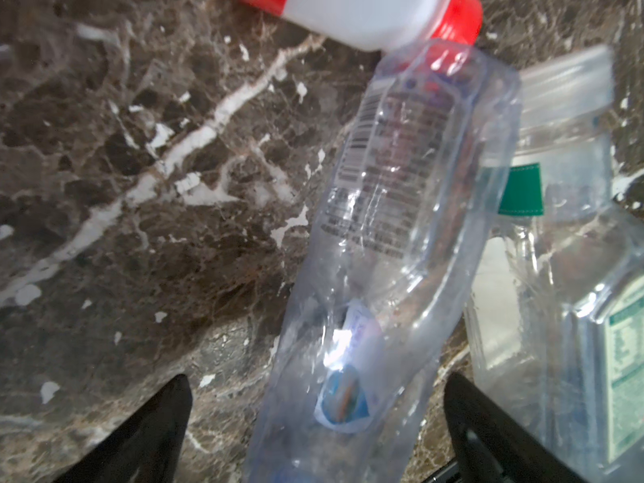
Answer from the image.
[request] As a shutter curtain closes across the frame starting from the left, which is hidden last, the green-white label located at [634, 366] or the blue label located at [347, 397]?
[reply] the green-white label
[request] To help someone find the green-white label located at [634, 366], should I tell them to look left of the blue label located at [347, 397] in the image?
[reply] no
